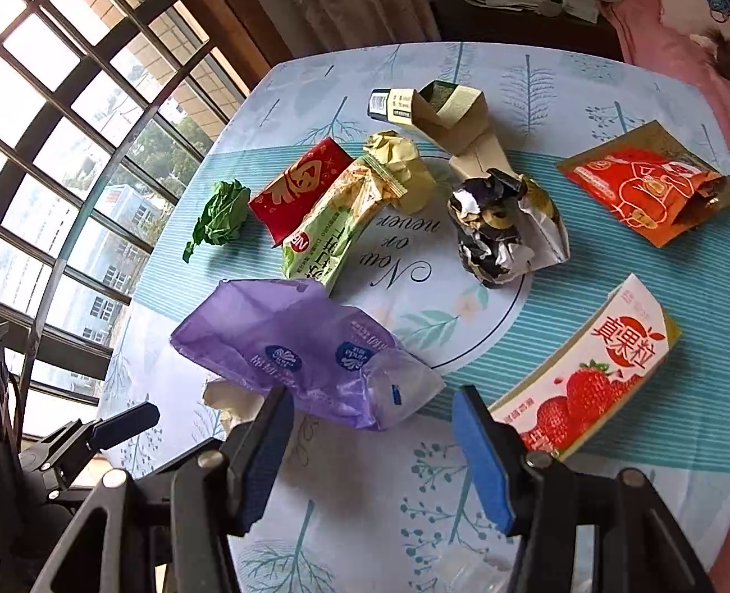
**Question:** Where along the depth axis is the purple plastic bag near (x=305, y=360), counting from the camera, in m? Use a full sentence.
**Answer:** The purple plastic bag near (x=305, y=360) lies at roughly 0.194 m from the camera.

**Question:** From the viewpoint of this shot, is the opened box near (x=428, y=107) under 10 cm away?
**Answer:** No

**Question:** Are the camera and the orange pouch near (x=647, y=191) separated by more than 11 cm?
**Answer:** Yes

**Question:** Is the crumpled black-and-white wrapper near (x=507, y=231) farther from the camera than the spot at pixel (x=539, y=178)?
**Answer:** No

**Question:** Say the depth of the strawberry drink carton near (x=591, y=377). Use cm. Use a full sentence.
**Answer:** In this image, the depth of the strawberry drink carton near (x=591, y=377) is roughly 15.0 cm.

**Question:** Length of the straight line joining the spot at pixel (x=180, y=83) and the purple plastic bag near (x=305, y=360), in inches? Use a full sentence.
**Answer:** Taking depth into account, the spot at pixel (x=180, y=83) and the purple plastic bag near (x=305, y=360) are 27.9 in apart.

